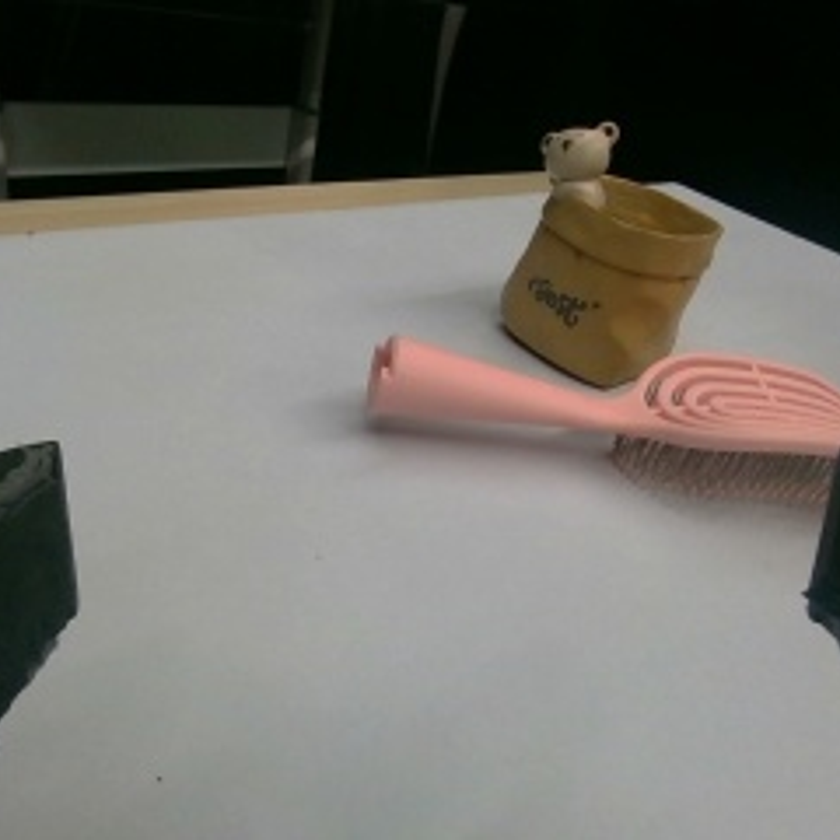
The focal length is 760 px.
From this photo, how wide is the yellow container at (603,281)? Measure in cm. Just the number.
7
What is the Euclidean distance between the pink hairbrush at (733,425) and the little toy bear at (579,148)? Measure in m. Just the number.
0.13
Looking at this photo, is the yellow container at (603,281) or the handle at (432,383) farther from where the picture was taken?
yellow container
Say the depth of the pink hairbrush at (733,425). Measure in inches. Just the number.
11
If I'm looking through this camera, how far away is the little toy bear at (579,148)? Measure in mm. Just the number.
327
